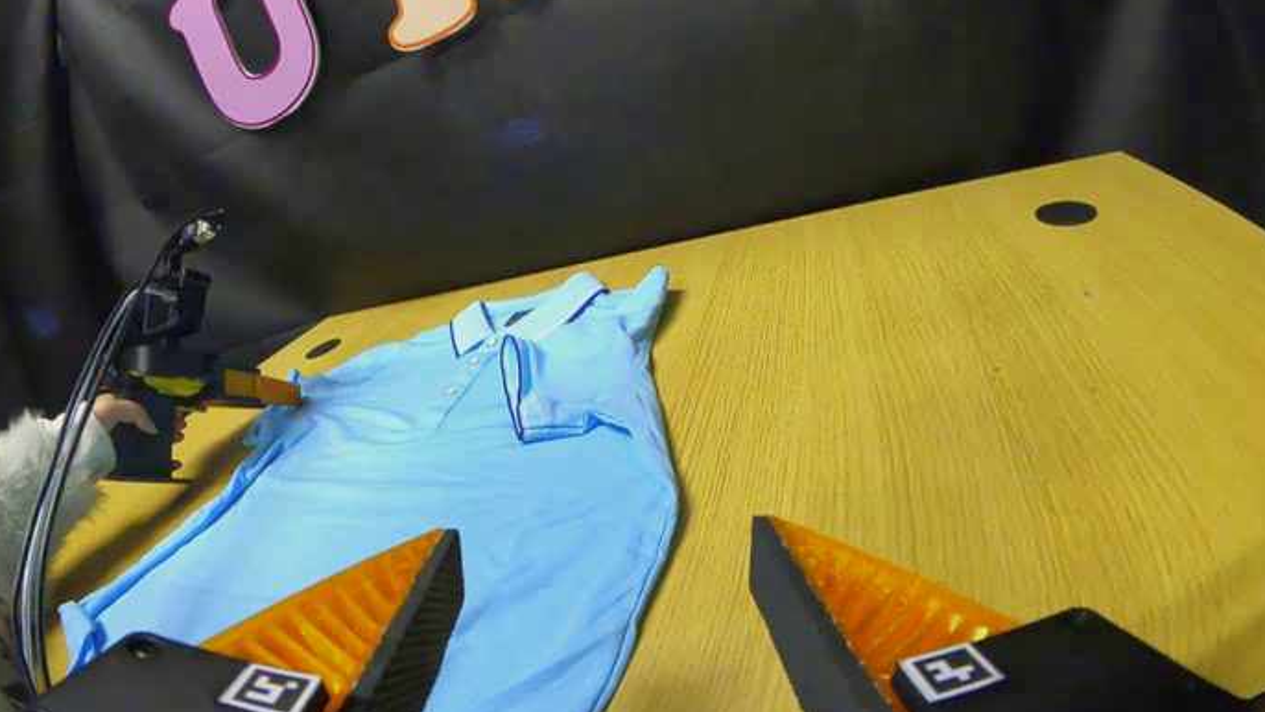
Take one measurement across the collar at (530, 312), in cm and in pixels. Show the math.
Actual span ≈ 16.5 cm
Edges: (450, 334), (604, 293)
Span in the image = √((604 - 450)² + (334 - 293)²) = 159 px
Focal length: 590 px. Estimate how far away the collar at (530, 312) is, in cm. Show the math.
Depth = focal length × actual span / span in the image = 590 × 16.5 / 159 = 61.2 cm
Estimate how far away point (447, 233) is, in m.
0.757
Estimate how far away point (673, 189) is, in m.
0.647
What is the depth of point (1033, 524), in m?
0.164
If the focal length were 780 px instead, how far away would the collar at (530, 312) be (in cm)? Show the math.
Depth = focal length × actual span / span in the image = 780 × 16.5 / 159 = 80.9 cm
